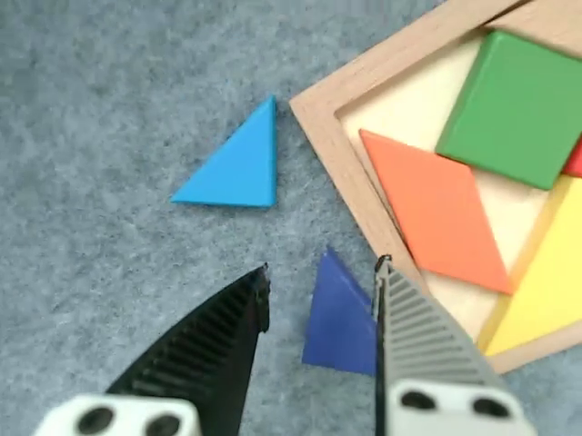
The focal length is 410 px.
Which of the wooden tray @ (x=316, y=108) and pixel (x=99, y=184) is at the front, depth-wise? Format: JSON
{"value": "wooden tray @ (x=316, y=108)"}
Which is farther from the spot the photo was taken from, pixel (x=86, y=82) or pixel (x=542, y=417)? Format: JSON
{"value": "pixel (x=542, y=417)"}
Pixel (x=526, y=157) from the wooden tray @ (x=316, y=108), distance? Answer in mm. Format: JSON
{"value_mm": 63}
Of pixel (x=243, y=336) and pixel (x=548, y=259), which sits deeper in the scene? Format: JSON
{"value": "pixel (x=548, y=259)"}
How far is pixel (x=526, y=157) from where the picture was taken? Answer in mm. Format: JSON
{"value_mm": 120}
Does pixel (x=232, y=22) fall at a range of less than 200 millimeters from the camera? Format: JSON
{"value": true}
Judging from the image, how far is pixel (x=232, y=22) from pixel (x=99, y=184)? Answer in mm. Format: JSON
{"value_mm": 71}
